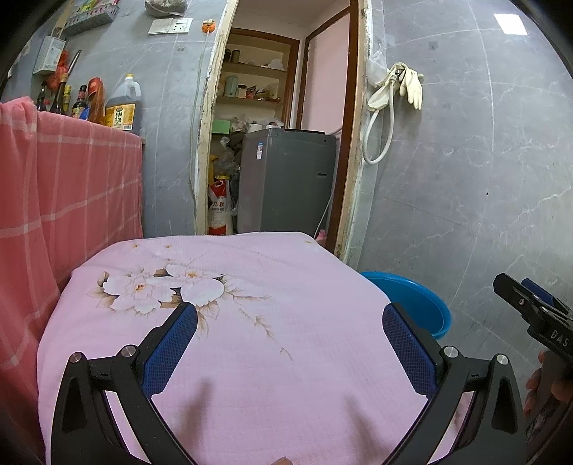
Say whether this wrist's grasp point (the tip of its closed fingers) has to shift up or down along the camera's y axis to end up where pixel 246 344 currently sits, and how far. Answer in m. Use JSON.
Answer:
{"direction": "down", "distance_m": 0.057}

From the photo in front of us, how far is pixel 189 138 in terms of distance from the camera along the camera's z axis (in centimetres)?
68.2

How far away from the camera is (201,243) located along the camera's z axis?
1.296ft

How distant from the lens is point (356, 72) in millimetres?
854

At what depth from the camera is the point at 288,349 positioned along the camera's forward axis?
182 mm

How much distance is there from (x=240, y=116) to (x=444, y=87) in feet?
5.810

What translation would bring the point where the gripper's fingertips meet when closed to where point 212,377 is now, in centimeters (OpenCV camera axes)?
(-5.9, 7.2, 1.1)

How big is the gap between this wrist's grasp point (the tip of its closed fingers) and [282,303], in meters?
0.110

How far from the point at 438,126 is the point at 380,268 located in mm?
745

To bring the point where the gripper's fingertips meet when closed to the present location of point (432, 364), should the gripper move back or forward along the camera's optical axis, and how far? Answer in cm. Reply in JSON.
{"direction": "back", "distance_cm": 7.2}

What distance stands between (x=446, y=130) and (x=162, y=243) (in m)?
1.015

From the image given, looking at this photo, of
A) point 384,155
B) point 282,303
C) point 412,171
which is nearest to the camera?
point 282,303

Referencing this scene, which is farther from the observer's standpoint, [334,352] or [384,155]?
[384,155]

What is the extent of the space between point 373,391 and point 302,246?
0.966ft

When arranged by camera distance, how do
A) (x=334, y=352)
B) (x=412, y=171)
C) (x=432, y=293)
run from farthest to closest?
1. (x=412, y=171)
2. (x=432, y=293)
3. (x=334, y=352)

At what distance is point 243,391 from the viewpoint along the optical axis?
0.134 meters

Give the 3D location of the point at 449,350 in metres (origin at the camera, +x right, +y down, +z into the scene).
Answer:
(0.065, 0.043, 0.062)

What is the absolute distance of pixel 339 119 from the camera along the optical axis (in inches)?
52.11

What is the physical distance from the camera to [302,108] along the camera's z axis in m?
1.774

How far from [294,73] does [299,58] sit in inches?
7.73

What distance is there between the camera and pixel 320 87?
4.858 feet

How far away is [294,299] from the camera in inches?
9.74

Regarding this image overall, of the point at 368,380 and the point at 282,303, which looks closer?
the point at 368,380

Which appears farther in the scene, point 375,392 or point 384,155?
point 384,155

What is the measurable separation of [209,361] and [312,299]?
0.459 feet

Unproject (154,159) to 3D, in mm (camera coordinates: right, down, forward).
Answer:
(-482, -296, 647)

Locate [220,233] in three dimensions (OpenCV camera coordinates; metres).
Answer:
(-0.556, -0.063, 1.745)
